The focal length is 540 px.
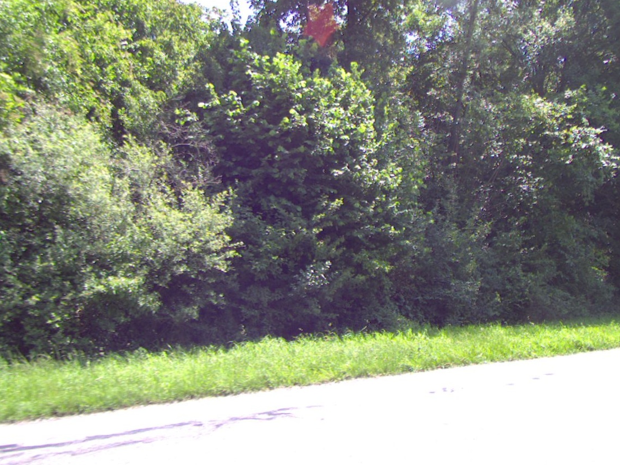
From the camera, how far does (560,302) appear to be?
17306 mm

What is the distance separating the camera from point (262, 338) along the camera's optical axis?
28.3 feet

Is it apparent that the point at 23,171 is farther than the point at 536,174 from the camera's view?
No

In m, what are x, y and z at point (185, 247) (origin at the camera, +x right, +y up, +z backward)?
(-2.15, -0.24, -9.14)

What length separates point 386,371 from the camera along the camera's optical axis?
7.55 metres

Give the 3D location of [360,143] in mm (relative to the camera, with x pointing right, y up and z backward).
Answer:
(1115, 1933, -12618)

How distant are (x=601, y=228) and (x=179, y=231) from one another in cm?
1811

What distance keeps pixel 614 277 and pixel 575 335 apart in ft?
41.6

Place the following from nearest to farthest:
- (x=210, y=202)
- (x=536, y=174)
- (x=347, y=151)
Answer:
(x=210, y=202), (x=347, y=151), (x=536, y=174)

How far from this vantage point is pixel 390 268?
11597mm

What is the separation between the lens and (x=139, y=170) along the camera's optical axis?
913cm

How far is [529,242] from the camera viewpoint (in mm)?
16892

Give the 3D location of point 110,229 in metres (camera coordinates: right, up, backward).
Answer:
(-3.27, 0.05, -8.57)

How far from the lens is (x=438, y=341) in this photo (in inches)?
350

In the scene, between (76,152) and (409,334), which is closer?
(76,152)

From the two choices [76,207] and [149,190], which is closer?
[76,207]

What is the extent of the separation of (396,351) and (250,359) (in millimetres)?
2166

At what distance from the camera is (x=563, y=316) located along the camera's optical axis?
15.8 m

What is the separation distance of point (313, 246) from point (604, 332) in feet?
19.9

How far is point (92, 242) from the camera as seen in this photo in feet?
28.7

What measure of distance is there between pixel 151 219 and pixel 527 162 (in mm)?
12982

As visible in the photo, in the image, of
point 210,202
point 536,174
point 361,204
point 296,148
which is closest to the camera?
point 210,202

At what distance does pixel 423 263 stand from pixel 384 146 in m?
2.99
